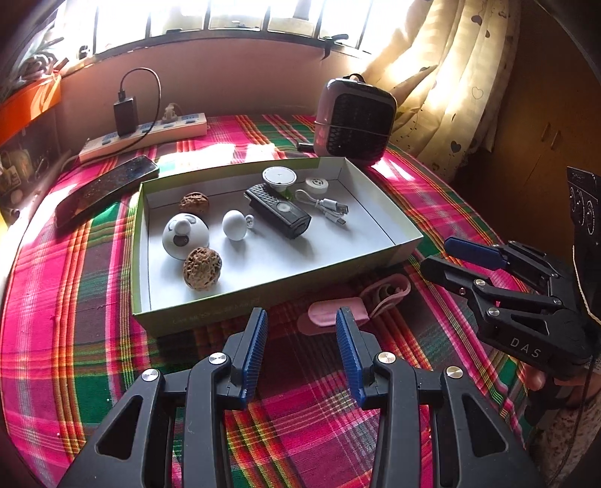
Operator: Camera-to-pixel <245, 341> range? (in cm) No need to be exact.
Robot: Approx. 9cm
Operator: Verify: pixel <234, 251> has smaller depth from the camera than pixel <295, 131>.
Robot: Yes
Operator: closest to cam between pixel <405, 292> and pixel <395, 73>?
Robot: Pixel <405, 292>
Operator: Which one's further back, pixel <411, 152> or pixel <270, 449>?
Robot: Pixel <411, 152>
